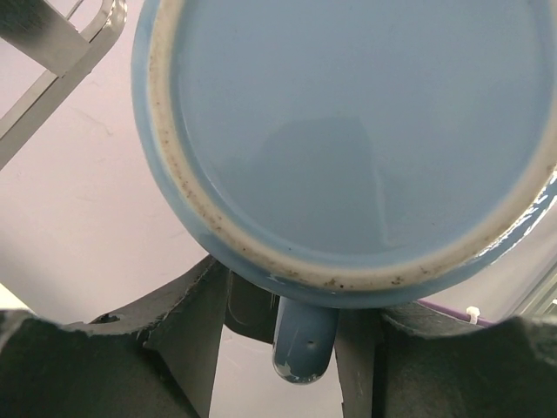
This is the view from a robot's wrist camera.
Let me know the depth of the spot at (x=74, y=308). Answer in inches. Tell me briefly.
From the lens, the spot at (x=74, y=308) is about 22.5 inches away.

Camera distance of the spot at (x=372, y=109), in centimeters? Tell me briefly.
Measured from the camera, the spot at (x=372, y=109) is 6.9 centimeters away.

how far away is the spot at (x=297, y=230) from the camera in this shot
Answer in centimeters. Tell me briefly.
The z-distance from the camera to the spot at (x=297, y=230) is 7.3 centimeters.

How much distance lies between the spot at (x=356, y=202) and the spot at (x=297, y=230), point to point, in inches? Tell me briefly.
The distance of the spot at (x=356, y=202) from the spot at (x=297, y=230) is about 0.5 inches.

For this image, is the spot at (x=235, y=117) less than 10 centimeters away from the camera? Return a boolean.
true

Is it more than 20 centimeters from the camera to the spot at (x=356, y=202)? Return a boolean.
false

